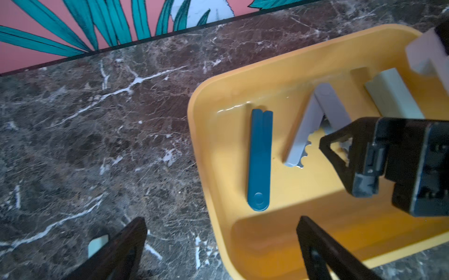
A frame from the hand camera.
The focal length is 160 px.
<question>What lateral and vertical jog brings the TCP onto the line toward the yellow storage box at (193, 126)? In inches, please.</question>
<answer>left: 1.4 inches, up: 0.2 inches</answer>
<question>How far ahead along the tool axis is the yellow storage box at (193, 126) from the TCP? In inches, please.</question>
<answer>around 4.9 inches</answer>
